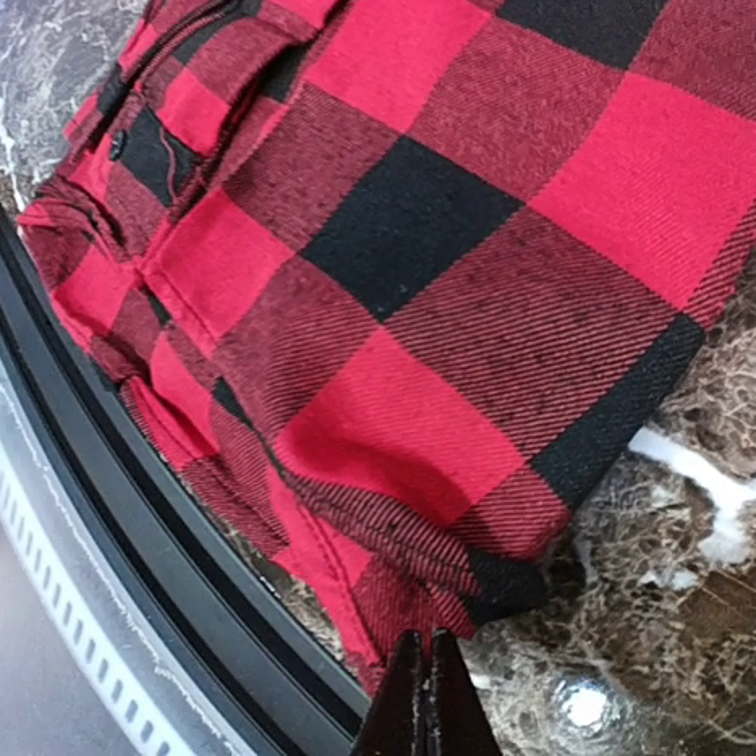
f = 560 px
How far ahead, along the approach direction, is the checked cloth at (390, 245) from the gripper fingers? 5.5 centimeters
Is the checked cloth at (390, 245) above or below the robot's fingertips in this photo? above
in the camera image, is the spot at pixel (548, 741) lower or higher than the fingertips lower
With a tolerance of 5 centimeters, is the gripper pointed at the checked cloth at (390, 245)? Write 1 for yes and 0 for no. 0
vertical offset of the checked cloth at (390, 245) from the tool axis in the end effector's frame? up: 6.0 centimeters
